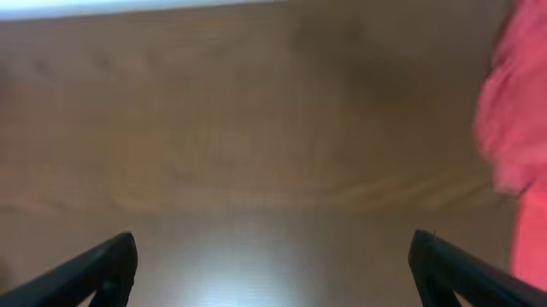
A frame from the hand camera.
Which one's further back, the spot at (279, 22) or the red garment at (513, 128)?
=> the spot at (279, 22)
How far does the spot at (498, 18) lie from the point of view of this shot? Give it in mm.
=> 418 mm
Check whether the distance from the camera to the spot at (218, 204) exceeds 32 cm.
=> yes
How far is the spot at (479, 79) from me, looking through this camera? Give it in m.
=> 0.404 m
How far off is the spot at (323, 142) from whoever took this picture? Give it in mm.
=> 411 mm
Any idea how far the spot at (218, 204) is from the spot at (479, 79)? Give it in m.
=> 0.426 m
